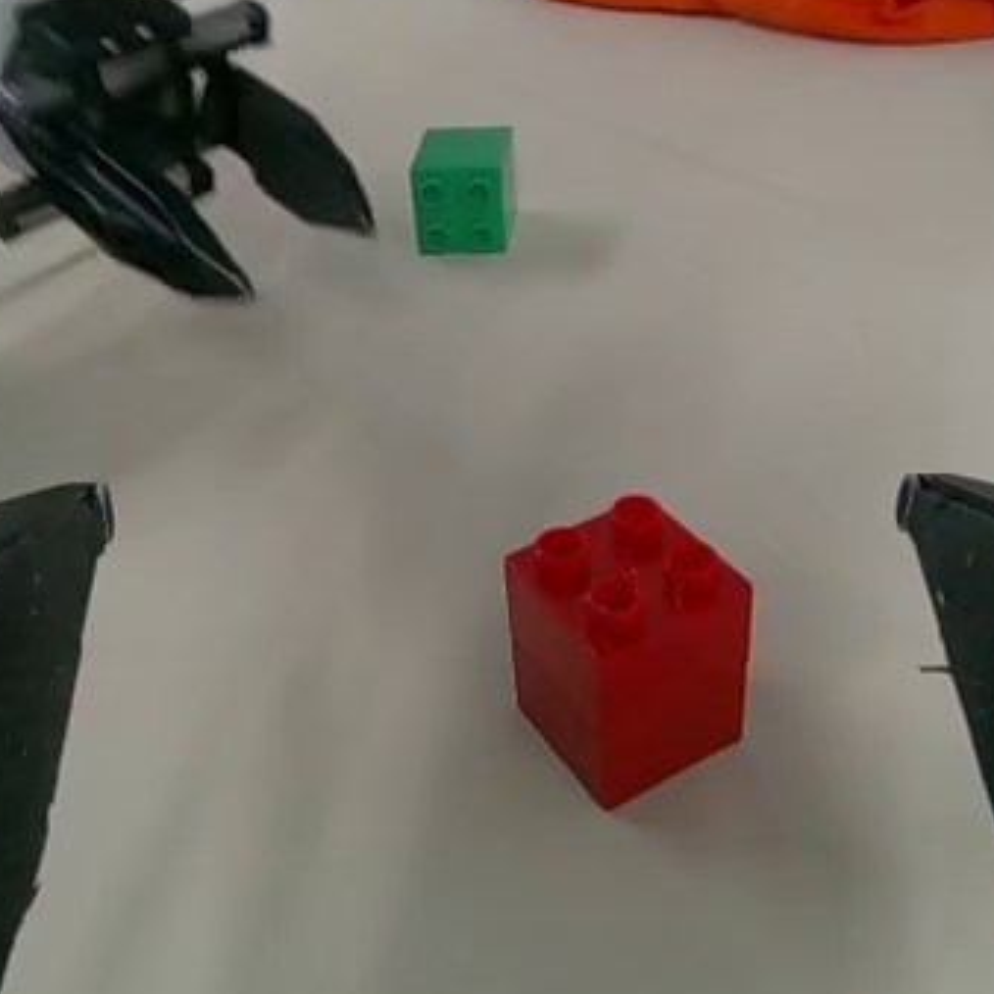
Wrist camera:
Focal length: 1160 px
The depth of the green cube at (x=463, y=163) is 38.2 cm.
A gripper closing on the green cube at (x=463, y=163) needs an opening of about 3.3 cm.
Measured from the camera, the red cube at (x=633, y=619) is 18.7 cm away.
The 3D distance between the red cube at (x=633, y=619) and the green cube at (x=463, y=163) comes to 22.9 cm.
